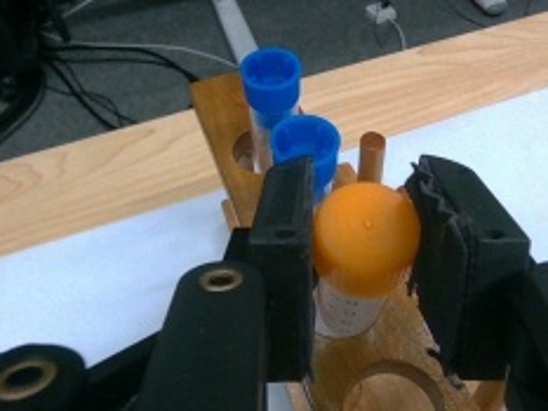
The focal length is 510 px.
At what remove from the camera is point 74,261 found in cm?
25.8

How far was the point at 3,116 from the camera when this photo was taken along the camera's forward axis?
1301 mm

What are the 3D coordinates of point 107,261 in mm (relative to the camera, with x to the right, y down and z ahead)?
(-80, 27, 256)

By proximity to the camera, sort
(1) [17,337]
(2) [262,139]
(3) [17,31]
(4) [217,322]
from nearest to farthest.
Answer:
(4) [217,322] → (2) [262,139] → (1) [17,337] → (3) [17,31]

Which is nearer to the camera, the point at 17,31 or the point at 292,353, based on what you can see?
the point at 292,353

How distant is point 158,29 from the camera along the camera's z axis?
154.6cm

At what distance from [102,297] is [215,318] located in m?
0.194

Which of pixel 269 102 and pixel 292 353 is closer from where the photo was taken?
pixel 292 353

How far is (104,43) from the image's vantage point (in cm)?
151.8

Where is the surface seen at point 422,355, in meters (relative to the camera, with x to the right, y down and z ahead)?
(0.035, 0.035, 0.119)

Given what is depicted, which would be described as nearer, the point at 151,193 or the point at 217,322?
the point at 217,322

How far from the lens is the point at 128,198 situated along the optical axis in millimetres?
306

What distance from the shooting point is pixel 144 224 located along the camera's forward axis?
0.267 meters

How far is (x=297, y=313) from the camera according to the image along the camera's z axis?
7.9cm

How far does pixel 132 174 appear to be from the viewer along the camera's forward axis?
31.9cm

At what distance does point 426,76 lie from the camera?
13.76 inches

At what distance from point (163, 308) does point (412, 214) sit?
169mm

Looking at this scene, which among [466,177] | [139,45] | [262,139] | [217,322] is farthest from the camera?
[139,45]

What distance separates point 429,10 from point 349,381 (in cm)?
154.4

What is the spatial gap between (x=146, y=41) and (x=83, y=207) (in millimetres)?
1329

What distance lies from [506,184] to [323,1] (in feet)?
4.729

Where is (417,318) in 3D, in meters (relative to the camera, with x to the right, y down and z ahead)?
(0.036, 0.028, 0.125)
